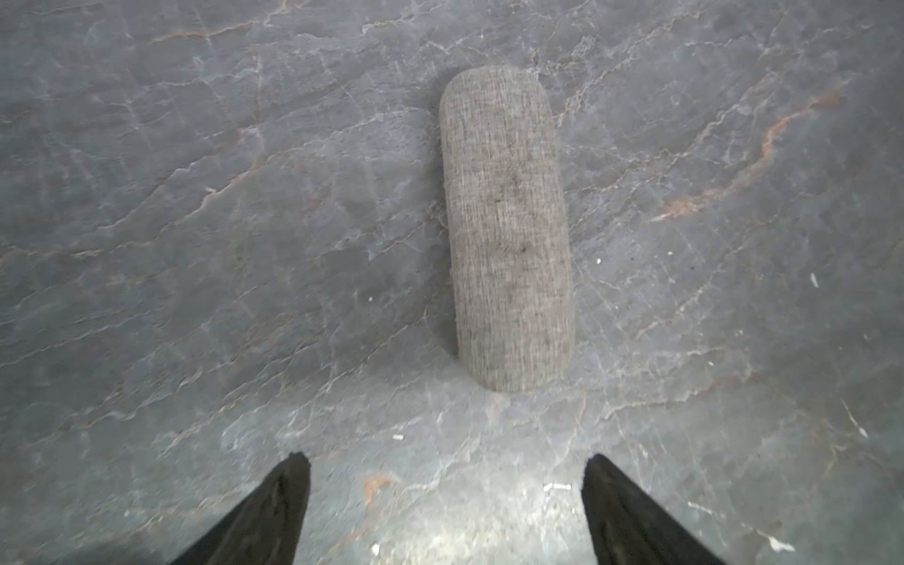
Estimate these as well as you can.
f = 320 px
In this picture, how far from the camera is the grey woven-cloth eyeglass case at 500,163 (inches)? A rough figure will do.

6 in

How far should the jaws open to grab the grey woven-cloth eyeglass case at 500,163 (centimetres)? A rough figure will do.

6 cm

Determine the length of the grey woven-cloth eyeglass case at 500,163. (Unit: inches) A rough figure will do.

6 in

